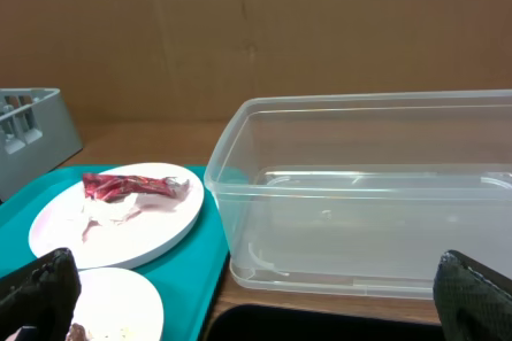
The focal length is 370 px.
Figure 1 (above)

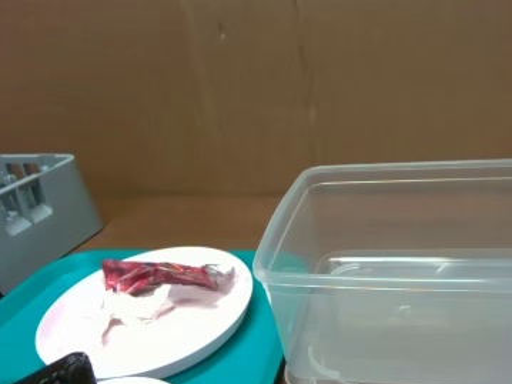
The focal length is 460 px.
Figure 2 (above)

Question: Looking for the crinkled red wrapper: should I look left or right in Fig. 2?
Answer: left

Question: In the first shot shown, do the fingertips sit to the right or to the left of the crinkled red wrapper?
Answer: right

